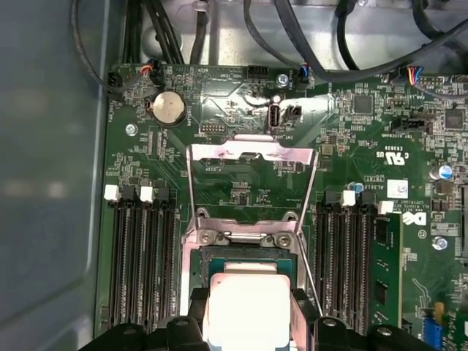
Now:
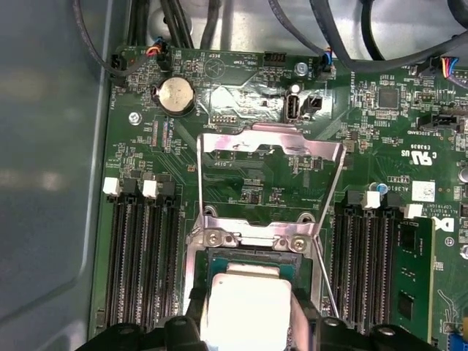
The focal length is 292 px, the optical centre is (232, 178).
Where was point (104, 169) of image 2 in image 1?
[105, 177]
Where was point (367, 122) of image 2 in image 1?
[344, 127]
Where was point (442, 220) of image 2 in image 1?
[415, 215]
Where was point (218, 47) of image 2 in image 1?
[206, 61]
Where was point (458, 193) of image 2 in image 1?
[429, 189]
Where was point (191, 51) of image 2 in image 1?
[181, 66]
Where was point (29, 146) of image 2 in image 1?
[39, 160]
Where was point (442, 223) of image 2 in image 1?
[415, 217]
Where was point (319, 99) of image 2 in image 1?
[299, 107]
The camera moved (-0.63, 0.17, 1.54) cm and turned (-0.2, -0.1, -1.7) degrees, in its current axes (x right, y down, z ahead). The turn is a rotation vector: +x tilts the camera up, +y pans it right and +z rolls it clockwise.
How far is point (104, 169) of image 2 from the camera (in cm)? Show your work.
Same point in image 1: (105, 177)
Lens distortion: small
Corrected for the turn = (105, 177) rotated by (0.2, 0.1, 1.7) degrees = (106, 172)
Shift in y = 172 − 169 = 3 px, too small to triangulate
Depth ≈ 16.7 cm
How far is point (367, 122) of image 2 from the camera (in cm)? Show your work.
Same point in image 1: (344, 127)
Lens distortion: small
Corrected for the turn = (344, 127) rotated by (0.2, 0.1, 1.7) degrees = (346, 129)
Shift in x = 346 − 367 = -21 px
Pixels from centre = 346 − 232 = 114 px
Depth = (focal length × move right − pixels from centre × move ahead) ÷ shift = (292 × (-0.63) − 114 × 1.54) ÷ (-21) = (-183.96 − 175.56) ÷ (-21) = -359.52 ÷ (-21) = 17.1 cm
